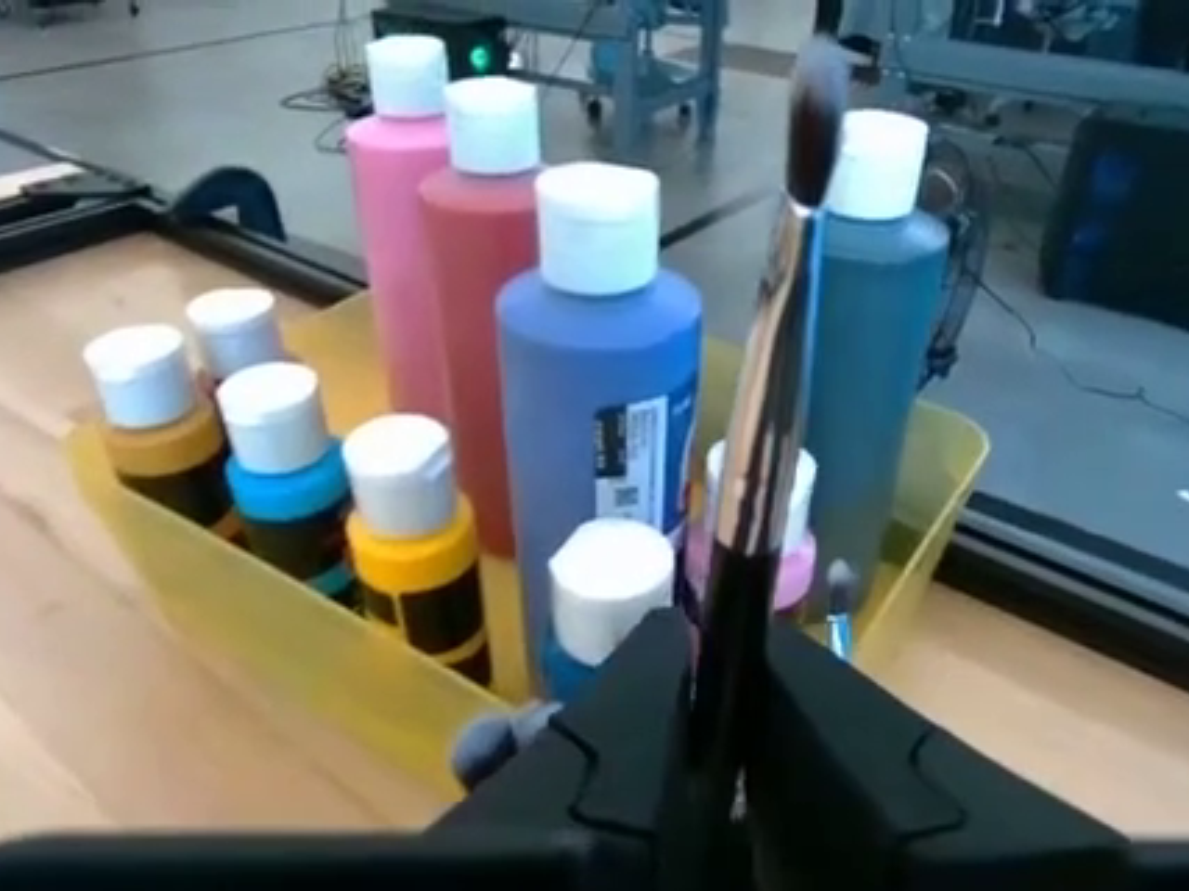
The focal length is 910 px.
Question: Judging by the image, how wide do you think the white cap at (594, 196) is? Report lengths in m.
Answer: Somewhere near 0.026 m.

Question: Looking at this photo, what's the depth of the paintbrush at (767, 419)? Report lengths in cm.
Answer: The paintbrush at (767, 419) sits about 8.8 cm away.

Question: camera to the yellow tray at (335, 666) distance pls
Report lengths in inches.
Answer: Depth: 9.8 in.

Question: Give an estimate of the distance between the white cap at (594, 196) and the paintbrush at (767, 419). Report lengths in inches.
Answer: roughly 4.8 in

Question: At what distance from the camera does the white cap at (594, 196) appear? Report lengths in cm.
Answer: The camera is 19.5 cm from the white cap at (594, 196).

